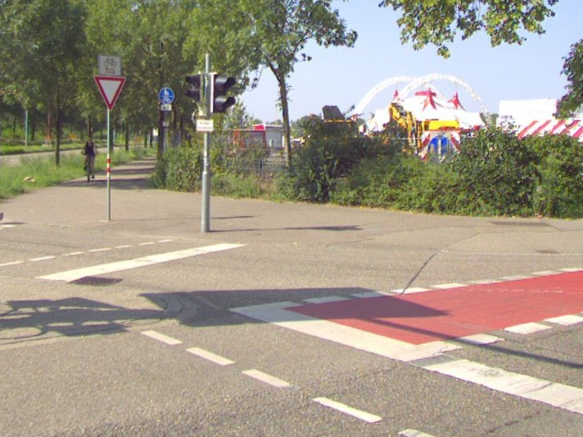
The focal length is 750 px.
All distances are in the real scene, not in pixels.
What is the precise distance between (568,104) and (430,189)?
19.0ft

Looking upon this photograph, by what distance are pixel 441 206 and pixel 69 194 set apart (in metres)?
10.6

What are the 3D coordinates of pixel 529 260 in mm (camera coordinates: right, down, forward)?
(3590, 583, 11862)

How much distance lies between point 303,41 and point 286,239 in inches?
265

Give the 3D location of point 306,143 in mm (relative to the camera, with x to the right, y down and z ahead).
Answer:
(420, -2227, 22855)

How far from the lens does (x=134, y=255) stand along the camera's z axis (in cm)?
1091

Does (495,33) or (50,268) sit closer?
(50,268)

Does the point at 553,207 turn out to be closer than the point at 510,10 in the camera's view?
Yes

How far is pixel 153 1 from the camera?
27.9 meters

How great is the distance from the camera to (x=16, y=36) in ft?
74.5

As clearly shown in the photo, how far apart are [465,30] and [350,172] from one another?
7004 millimetres

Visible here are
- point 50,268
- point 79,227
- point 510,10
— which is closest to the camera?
point 50,268

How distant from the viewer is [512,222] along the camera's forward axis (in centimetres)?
1696

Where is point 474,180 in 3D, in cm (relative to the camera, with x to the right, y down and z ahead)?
(445, -91, 1886)

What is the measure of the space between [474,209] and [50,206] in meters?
10.5

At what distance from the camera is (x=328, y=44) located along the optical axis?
20852 mm

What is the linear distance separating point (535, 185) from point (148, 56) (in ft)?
69.7

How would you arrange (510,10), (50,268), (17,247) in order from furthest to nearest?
(510,10)
(17,247)
(50,268)

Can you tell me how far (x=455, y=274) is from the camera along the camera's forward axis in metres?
10.2

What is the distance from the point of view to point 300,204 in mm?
19845

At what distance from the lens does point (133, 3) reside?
30.3 metres

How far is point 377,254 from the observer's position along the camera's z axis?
12.0m
